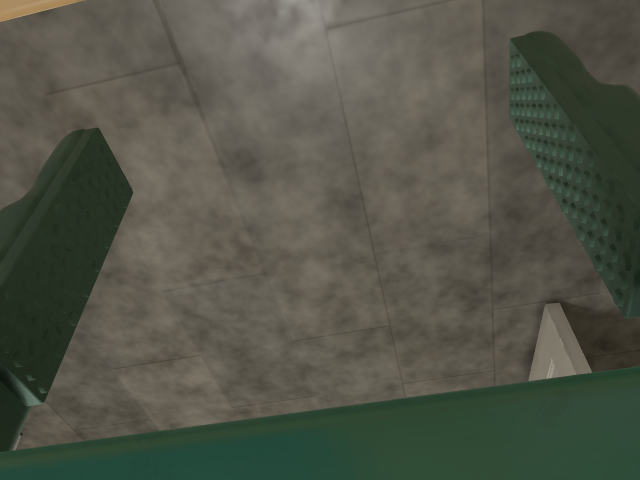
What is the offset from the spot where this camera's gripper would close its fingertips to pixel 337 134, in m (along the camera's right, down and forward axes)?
(0.044, -0.207, 1.087)

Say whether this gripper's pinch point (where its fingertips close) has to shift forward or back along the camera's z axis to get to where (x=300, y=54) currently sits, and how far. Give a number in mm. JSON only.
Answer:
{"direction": "forward", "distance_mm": 967}

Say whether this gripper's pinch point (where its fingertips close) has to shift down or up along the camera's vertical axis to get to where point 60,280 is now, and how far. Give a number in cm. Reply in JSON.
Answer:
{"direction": "down", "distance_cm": 3.9}

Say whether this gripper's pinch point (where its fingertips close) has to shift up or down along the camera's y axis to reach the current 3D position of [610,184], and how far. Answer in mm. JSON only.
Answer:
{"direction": "down", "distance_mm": 22}

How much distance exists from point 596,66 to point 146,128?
3.183ft

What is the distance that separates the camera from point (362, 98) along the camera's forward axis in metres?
1.174

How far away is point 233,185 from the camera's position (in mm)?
1316

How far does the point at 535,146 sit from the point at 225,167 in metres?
1.202

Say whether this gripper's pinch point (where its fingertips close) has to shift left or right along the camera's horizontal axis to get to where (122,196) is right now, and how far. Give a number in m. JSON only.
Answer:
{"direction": "left", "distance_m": 0.050}

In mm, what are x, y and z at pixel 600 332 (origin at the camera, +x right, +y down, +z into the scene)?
(868, 286, 1689)

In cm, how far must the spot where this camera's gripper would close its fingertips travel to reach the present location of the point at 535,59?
5.7

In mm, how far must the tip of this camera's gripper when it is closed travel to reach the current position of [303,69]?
1039

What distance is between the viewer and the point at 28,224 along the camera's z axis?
11.2 centimetres

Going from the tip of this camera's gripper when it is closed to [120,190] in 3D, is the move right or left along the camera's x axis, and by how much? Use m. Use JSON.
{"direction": "left", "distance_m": 0.050}

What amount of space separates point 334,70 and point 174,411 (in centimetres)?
137.2

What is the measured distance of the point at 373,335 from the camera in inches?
66.34

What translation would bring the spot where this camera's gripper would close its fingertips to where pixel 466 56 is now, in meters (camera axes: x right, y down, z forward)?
(0.304, -0.345, 0.974)

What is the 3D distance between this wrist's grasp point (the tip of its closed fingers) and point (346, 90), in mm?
1060

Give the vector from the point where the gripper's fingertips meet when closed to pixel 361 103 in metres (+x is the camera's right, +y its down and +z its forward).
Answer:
(0.094, -0.265, 1.038)

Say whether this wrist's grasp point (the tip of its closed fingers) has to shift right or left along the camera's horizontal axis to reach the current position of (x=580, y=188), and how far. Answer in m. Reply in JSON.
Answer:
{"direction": "right", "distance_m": 0.052}
